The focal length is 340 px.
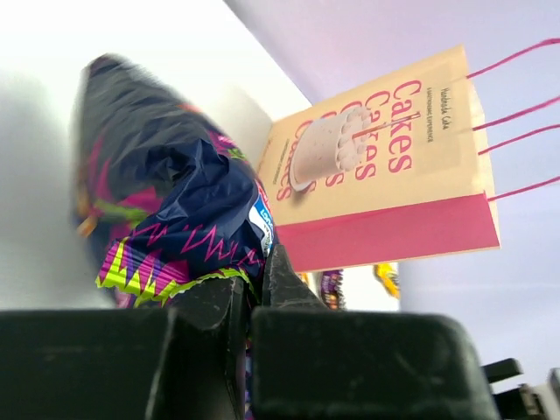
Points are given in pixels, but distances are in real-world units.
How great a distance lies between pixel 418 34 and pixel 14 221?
55.4 centimetres

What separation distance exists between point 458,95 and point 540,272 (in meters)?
0.686

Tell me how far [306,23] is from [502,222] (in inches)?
27.94

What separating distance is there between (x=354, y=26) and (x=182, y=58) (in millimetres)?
272

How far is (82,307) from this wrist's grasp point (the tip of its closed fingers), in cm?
19.2

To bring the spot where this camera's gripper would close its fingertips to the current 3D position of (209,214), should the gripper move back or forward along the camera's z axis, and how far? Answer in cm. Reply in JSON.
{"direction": "back", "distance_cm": 3.9}

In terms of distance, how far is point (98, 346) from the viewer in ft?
0.105

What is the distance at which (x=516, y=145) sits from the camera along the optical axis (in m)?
0.714

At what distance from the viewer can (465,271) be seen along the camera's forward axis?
0.875 metres

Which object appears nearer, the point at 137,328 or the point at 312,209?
the point at 137,328

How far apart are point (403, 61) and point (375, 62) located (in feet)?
0.145

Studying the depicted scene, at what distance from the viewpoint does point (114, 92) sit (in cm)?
17.3

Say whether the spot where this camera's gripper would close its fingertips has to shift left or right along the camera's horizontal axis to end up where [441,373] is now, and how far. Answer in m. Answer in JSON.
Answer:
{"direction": "right", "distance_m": 0.020}

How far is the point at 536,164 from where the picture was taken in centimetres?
76.5

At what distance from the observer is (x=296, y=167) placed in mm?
416

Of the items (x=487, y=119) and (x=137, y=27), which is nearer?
(x=137, y=27)

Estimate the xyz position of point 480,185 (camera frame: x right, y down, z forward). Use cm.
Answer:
(16.3, -2.2, 26.7)

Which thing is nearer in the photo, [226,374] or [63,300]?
[226,374]

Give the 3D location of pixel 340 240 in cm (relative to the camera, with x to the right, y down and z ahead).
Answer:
(7.4, 2.9, 37.8)

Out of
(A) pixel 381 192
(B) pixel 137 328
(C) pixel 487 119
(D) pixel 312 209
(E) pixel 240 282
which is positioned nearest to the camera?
(B) pixel 137 328

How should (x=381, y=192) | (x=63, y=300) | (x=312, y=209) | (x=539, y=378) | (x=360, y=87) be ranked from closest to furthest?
(x=63, y=300), (x=381, y=192), (x=312, y=209), (x=360, y=87), (x=539, y=378)

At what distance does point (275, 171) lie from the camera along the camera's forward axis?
437 mm

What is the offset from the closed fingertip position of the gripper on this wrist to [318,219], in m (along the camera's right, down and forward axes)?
(0.050, -0.011, 0.192)

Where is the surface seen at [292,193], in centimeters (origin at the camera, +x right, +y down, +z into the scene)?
(2.2, -2.2, 38.8)

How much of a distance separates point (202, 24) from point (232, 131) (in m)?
0.140

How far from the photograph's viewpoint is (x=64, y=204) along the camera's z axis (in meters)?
0.267

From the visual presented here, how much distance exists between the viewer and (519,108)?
0.618 meters
